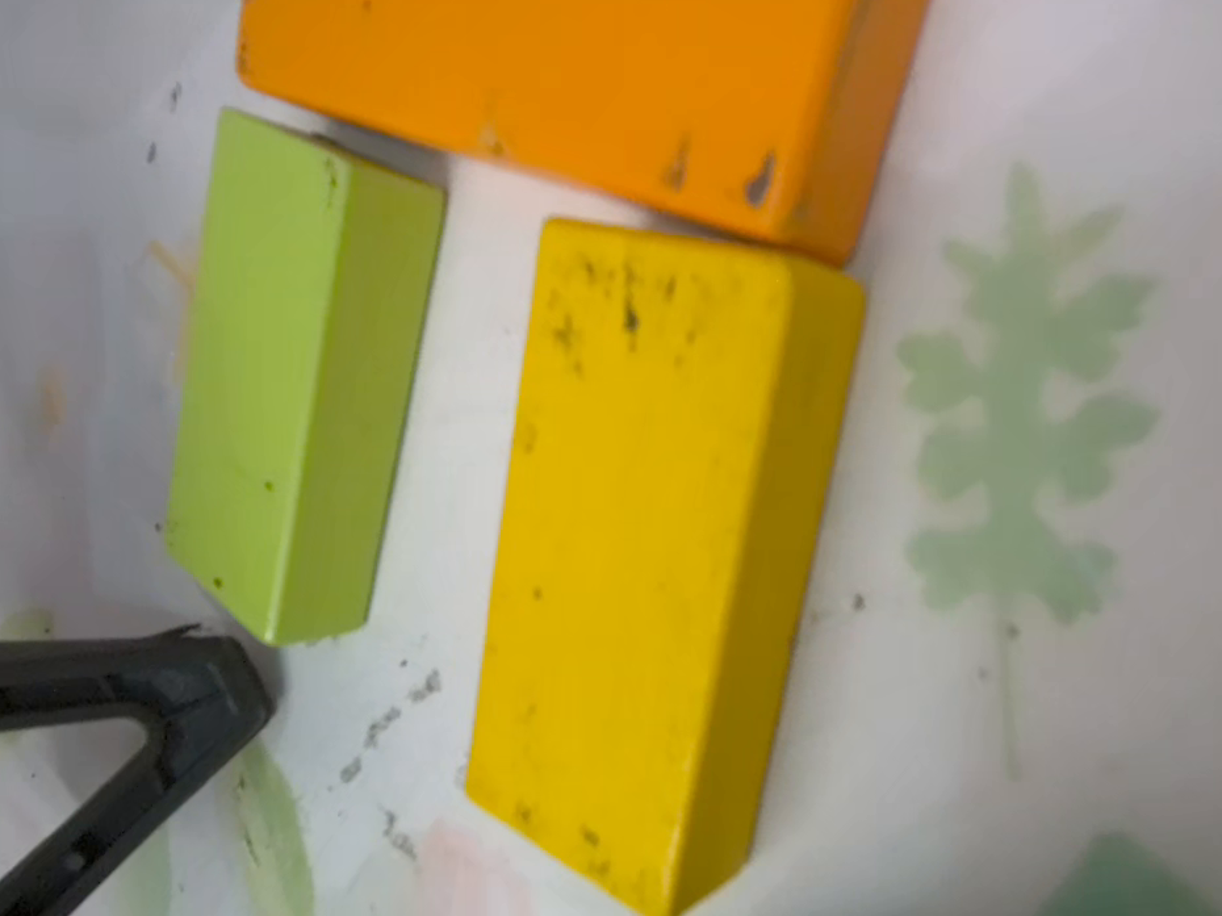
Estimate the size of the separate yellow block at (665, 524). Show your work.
Physical span ≈ 5.8 cm
Edge pixels: (612, 892), (707, 241)
Apparent span = √((707 − 612)² + (892 − 241)²) = 658 px
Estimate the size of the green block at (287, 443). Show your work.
Physical span ≈ 5.8 cm
Edge pixels: (257, 635), (334, 149)
Apparent span = √((334 − 257)² + (635 − 149)²) = 492 px
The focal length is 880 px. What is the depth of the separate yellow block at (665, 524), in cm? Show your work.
Depth = focal length × physical span ÷ apparent span = 880 × 5.8 ÷ 658 = 7.8 cm
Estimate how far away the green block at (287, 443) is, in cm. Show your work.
Depth = focal length × physical span ÷ apparent span = 880 × 5.8 ÷ 492 = 10.4 cm
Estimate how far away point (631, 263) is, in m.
0.08
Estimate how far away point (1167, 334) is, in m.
0.07
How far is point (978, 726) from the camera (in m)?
0.08
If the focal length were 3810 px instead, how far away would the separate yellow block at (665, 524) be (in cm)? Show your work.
Depth = focal length × physical span ÷ apparent span = 3810 × 5.8 ÷ 658 = 33.6 cm
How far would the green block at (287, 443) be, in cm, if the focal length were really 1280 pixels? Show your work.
Depth = focal length × physical span ÷ apparent span = 1280 × 5.8 ÷ 492 = 15.1 cm
